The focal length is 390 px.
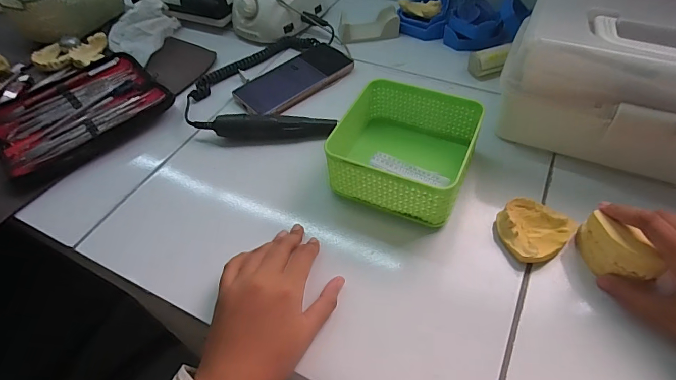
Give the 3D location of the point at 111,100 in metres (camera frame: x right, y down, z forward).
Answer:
(-0.296, -0.118, 0.522)

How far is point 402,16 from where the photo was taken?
22.74 inches

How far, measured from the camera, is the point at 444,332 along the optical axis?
0.324 meters

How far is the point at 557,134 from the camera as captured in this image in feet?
1.274

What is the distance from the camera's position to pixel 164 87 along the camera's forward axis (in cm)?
52.6

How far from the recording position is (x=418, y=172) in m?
0.390

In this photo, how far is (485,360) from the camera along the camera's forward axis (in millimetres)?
303

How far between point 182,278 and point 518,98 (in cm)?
43.5

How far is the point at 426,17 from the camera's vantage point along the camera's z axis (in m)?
0.572

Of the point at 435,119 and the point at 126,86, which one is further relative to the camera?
the point at 126,86

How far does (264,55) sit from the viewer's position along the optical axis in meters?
0.577

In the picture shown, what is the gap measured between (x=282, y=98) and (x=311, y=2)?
20.2cm

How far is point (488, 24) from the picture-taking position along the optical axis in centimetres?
52.5

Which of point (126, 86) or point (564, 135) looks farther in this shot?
point (126, 86)

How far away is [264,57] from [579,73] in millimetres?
411

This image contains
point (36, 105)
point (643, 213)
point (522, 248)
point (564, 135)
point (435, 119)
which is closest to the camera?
point (643, 213)

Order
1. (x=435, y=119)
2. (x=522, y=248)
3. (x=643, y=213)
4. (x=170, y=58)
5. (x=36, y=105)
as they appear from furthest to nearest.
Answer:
(x=170, y=58) > (x=36, y=105) > (x=435, y=119) > (x=522, y=248) > (x=643, y=213)

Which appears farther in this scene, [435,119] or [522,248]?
[435,119]

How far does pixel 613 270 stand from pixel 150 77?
0.583m

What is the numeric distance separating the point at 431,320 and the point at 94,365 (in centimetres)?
73.1

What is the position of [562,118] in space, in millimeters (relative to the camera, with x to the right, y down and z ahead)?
(224, -71, 377)

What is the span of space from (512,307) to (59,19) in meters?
0.757

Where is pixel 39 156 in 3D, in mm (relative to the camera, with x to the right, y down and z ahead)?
(-346, -39, 470)
